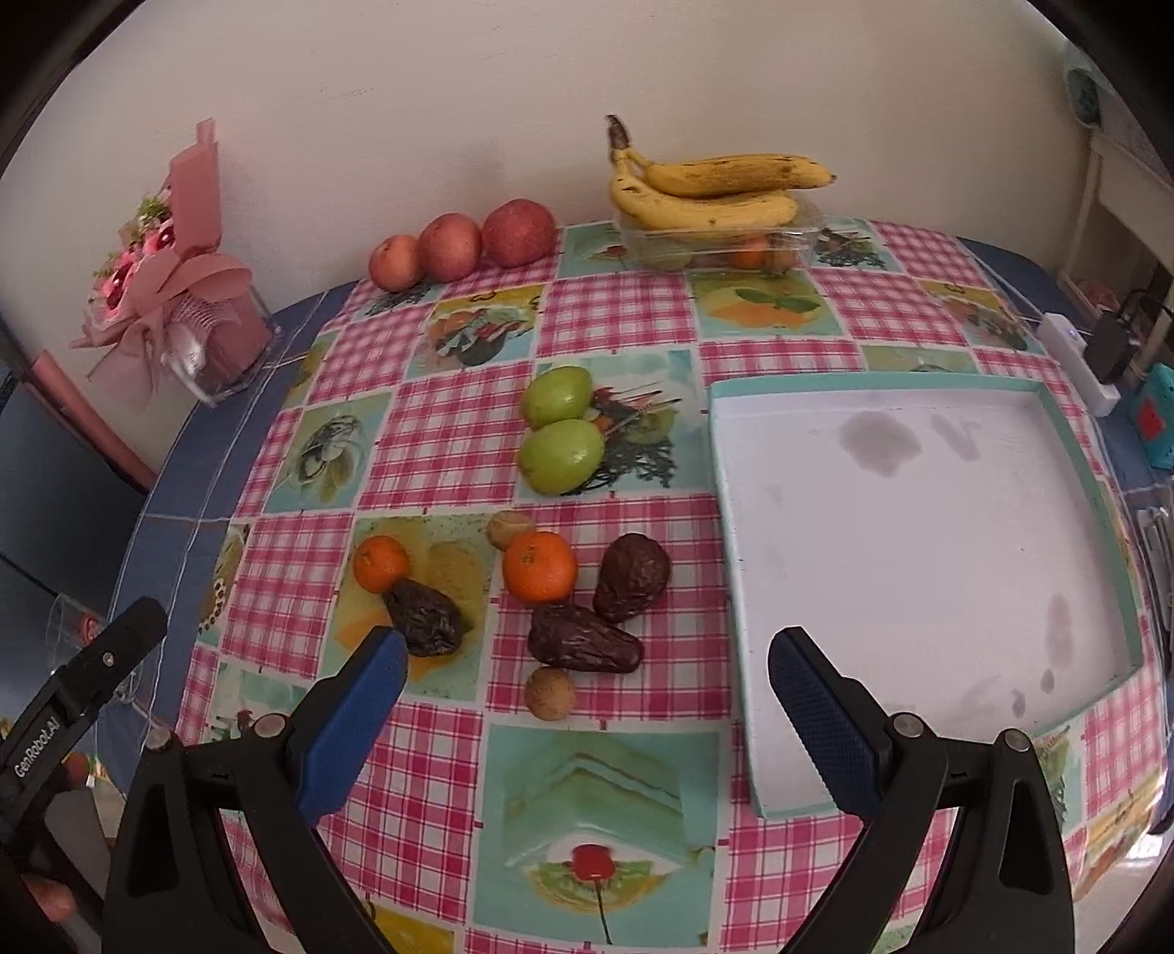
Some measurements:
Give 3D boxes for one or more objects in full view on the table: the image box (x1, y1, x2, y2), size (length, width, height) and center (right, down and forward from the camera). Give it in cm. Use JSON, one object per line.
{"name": "brown dried date", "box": [528, 603, 644, 673], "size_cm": [4.9, 2.9, 3.1], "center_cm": [0.1, 7.7, 20.0]}
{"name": "brown dried date", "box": [593, 533, 671, 623], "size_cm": [4.1, 3.1, 2.9], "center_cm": [2.2, 5.2, 21.3]}

